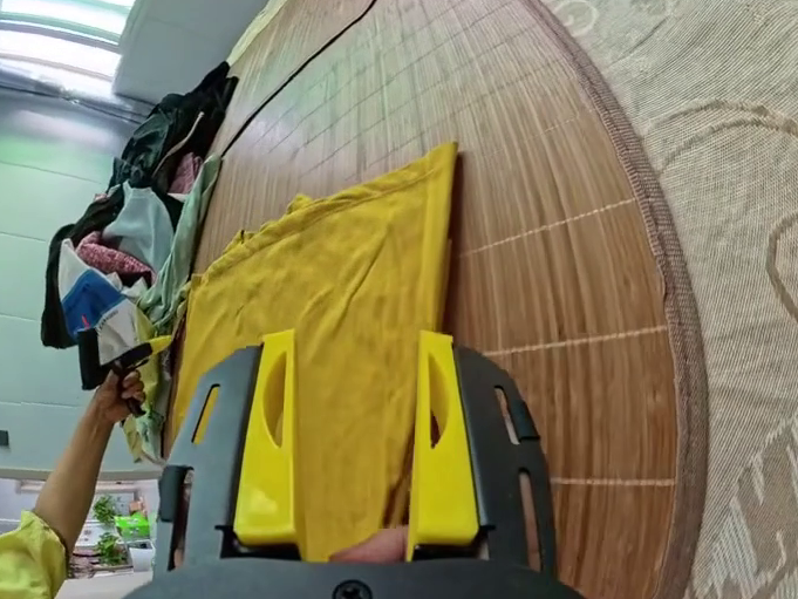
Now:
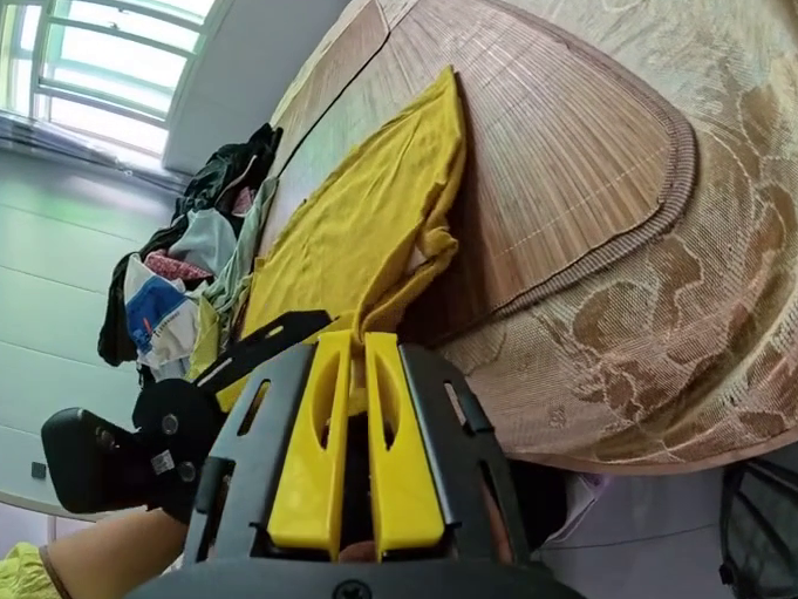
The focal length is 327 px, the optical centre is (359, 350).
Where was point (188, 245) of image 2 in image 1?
[122, 230]
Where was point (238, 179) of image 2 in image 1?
[180, 144]
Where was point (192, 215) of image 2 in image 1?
[128, 189]
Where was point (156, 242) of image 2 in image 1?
[91, 220]
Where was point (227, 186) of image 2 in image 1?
[168, 153]
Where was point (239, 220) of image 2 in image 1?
[177, 205]
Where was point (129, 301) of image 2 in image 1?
[64, 298]
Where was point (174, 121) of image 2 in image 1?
[127, 44]
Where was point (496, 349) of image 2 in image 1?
out of view
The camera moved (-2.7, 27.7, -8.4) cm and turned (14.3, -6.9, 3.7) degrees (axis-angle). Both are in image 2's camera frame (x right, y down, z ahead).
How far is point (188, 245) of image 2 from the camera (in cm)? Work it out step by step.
Same point in image 1: (122, 230)
Lens distortion: too large to triangulate
Estimated depth ≈ 105.6 cm
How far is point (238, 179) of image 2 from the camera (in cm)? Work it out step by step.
Same point in image 1: (180, 144)
Lens distortion: too large to triangulate
Estimated depth ≈ 115.1 cm
